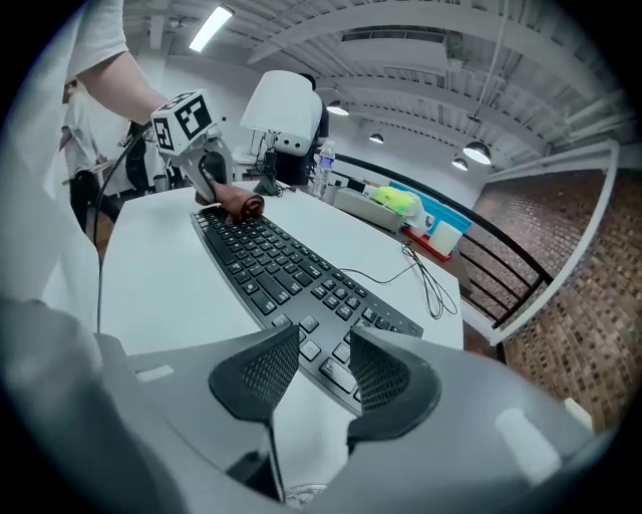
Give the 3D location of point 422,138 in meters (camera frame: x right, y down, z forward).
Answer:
(3.040, -3.584, 3.444)

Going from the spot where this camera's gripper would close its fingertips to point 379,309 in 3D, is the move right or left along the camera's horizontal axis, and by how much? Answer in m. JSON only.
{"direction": "right", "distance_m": 0.077}

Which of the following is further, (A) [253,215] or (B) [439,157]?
(B) [439,157]

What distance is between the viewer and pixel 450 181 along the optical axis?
3.418 m

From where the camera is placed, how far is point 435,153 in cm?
340.5

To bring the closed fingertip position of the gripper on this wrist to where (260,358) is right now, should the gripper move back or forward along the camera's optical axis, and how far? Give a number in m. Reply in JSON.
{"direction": "back", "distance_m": 0.042}

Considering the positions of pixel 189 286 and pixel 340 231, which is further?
pixel 340 231

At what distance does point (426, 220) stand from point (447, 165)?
5.068 m

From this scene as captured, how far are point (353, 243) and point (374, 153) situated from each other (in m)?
5.433

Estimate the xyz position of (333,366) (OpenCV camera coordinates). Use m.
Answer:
(0.009, 0.097, 0.115)

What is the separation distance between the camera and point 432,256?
425 millimetres

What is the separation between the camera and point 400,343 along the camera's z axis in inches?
2.78

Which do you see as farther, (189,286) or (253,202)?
(253,202)

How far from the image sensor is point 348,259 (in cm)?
28.0

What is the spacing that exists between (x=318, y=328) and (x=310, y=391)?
0.192ft

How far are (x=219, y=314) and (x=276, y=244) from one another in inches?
4.95

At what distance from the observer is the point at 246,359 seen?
0.057m

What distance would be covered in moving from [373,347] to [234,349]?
0.074 metres

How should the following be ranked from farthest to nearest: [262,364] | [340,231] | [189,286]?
[340,231], [189,286], [262,364]

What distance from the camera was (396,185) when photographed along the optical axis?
60.9 centimetres

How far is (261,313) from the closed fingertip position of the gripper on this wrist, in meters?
0.066

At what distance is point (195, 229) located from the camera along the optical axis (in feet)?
0.768

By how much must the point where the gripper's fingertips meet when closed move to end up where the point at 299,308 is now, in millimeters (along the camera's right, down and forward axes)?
(-18, 4, 50)

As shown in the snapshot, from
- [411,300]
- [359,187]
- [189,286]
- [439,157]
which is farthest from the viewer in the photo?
[439,157]

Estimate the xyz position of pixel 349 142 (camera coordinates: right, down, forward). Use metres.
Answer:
(0.933, -3.996, 4.584)

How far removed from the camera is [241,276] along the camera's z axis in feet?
0.547

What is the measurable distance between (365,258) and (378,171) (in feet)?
4.790
